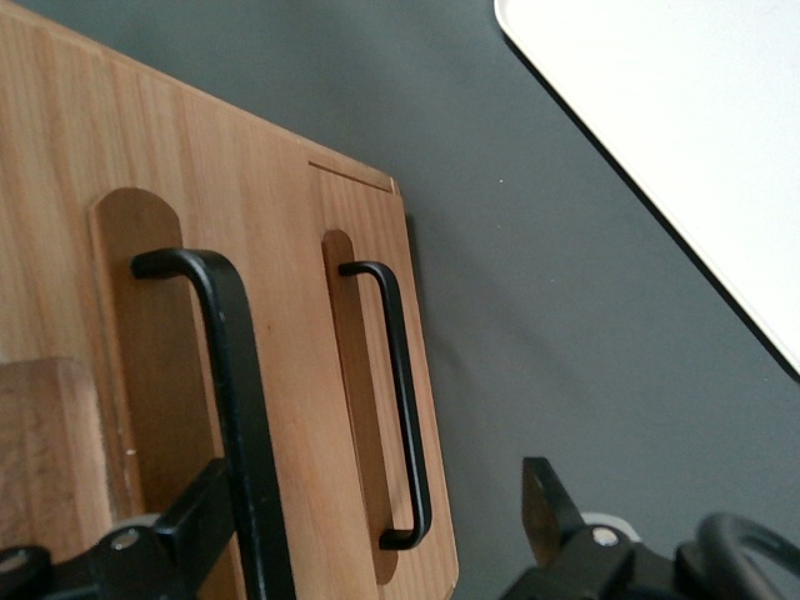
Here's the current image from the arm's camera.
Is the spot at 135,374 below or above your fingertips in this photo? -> above
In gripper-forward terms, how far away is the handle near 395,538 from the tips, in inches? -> 4.2
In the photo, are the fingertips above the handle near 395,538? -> yes
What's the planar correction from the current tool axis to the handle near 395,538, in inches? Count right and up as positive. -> (0.1, -3.8)
